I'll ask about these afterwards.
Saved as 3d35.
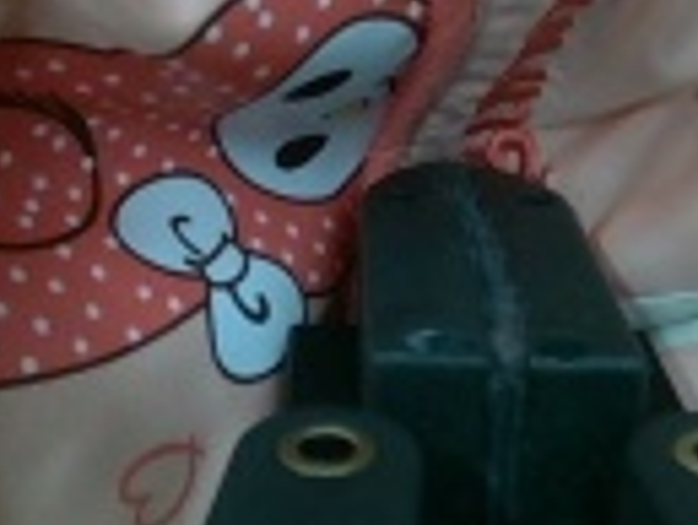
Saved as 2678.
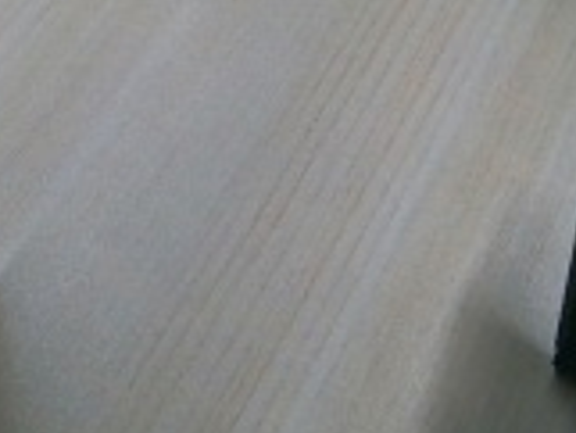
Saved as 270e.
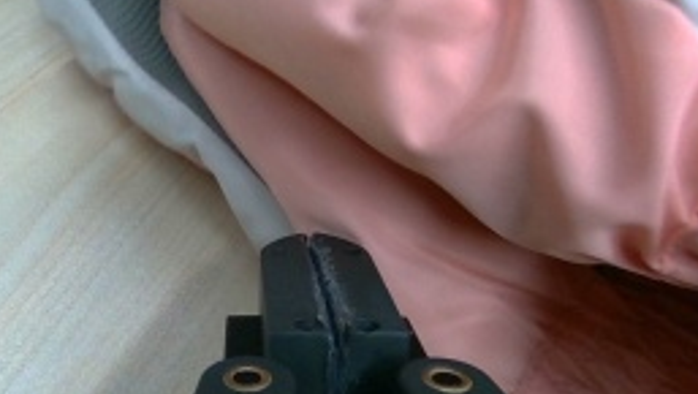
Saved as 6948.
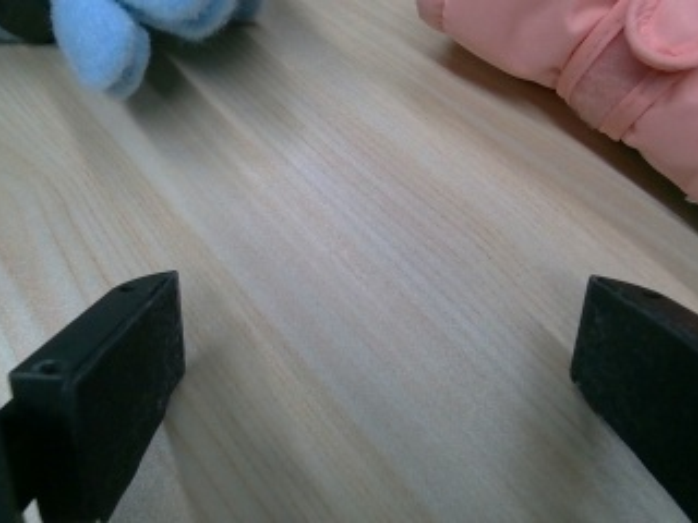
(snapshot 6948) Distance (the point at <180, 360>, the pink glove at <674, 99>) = 11.8cm.
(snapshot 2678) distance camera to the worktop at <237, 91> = 12.2cm.
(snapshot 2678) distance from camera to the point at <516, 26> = 13.5cm.
